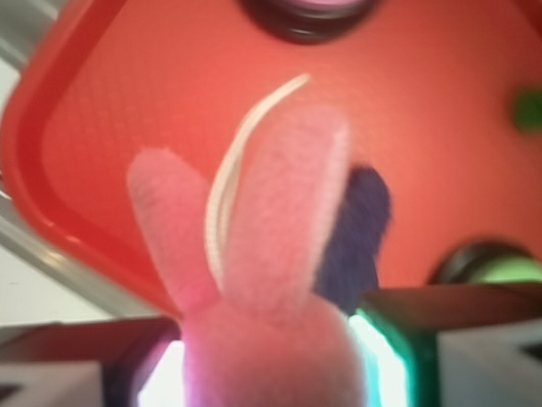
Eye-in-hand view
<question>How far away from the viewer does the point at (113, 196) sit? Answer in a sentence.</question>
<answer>The point at (113, 196) lies at roughly 7.8 inches from the camera.</answer>
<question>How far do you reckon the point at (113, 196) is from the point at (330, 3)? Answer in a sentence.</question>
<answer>As the crow flies, the point at (113, 196) to the point at (330, 3) is 6.3 inches.</answer>
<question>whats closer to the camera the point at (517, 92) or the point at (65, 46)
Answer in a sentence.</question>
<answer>Looking at the point at (517, 92) and the point at (65, 46), the camera sits closer to the point at (65, 46).</answer>
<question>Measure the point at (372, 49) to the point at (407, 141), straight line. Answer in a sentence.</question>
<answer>The estimated distance from the point at (407, 141) to the point at (372, 49) is 2.3 inches.</answer>
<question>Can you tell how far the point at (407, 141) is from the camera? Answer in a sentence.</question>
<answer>Seen from the camera, the point at (407, 141) lies at a depth of 8.2 inches.</answer>
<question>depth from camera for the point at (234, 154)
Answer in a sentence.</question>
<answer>The distance from the camera to the point at (234, 154) is 7.8 inches.</answer>
